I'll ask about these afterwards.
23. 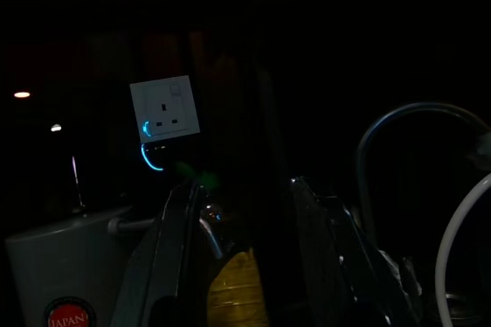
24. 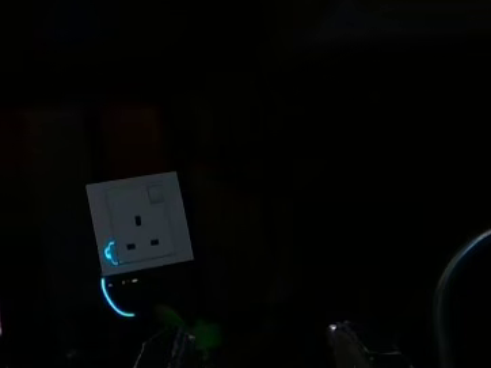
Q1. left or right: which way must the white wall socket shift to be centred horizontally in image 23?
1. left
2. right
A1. 2

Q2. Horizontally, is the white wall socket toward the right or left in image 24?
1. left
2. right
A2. 1

